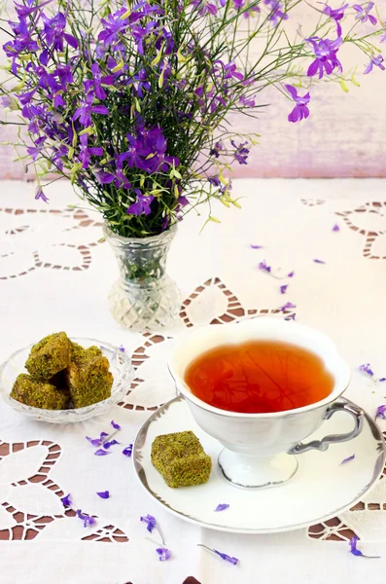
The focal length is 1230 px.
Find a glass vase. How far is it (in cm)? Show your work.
Pixel: (143, 281)
Edges: (138, 237), (148, 328)
Size in the image = sqrt((148 - 138)^2 + (328 - 237)^2) = 92 px
True size: about 6.5 cm
Distance = focal length * true size / size in the image = 1230 * 6.5 / 92 = 86.9 cm
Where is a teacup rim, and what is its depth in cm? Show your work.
Pixel: (259, 415)
Edges: (175, 382), (350, 382)
Size in the image = 350 - 175 = 175 px
True size: about 9.5 cm
Distance = focal length * true size / size in the image = 1230 * 9.5 / 175 = 66.8 cm
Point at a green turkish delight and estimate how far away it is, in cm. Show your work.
Pixel: (181, 459)
Edges: (155, 439), (207, 480)
Size in the image = sqrt((207 - 155)^2 + (480 - 439)^2) = 66 px
True size: about 3.7 cm
Distance = focal length * true size / size in the image = 1230 * 3.7 / 66 = 69.0 cm
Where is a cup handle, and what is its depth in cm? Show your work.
Pixel: (333, 437)
Edges: (289, 454), (362, 410)
Size in the image = sqrt((362 - 289)^2 + (454 - 410)^2) = 85 px
True size: about 4.7 cm
Distance = focal length * true size / size in the image = 1230 * 4.7 / 85 = 68.0 cm
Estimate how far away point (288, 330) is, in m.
0.727
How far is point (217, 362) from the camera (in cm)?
71.4
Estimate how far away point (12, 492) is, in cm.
71.2
